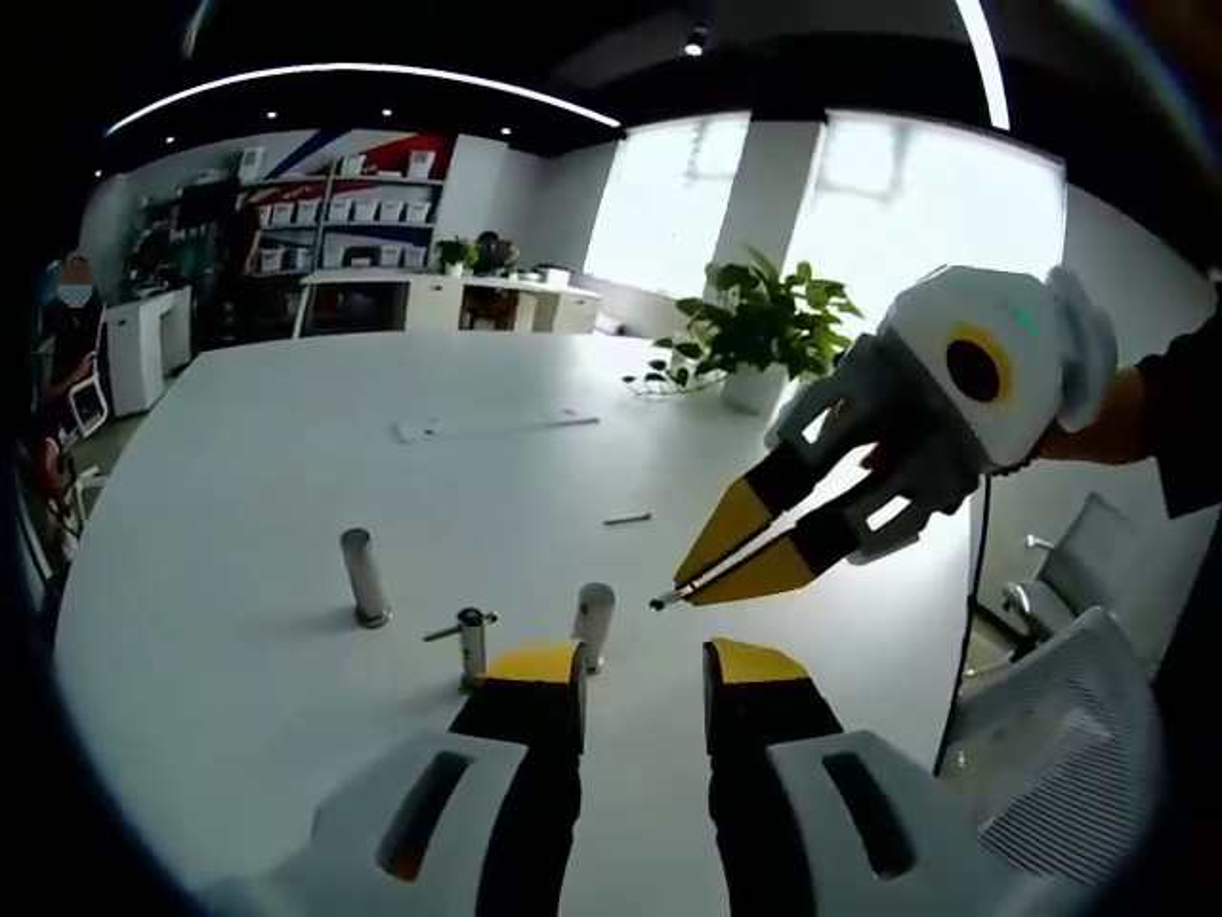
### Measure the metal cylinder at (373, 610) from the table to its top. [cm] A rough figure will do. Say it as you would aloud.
Six centimetres.

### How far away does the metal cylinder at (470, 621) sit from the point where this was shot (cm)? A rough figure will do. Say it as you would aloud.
Seventeen centimetres.

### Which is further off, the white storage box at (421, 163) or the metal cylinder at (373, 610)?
The white storage box.

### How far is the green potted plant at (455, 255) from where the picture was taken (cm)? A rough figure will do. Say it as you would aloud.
Two hundred sixty-six centimetres.

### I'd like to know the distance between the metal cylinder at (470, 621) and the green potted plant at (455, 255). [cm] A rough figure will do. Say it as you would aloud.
Three hundred thirty-three centimetres.

